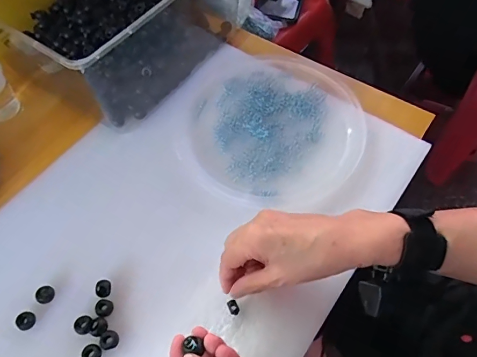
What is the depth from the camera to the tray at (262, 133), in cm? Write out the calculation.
Edge pixels: (181, 138), (367, 138)
Actual size across the view ≈ 25.0 cm
Size in the image = 367 - 181 = 186 px
Focal length ≈ 390 px
Depth = focal length × actual size / size in the image = 390 × 25.0 / 186 = 52.4 cm
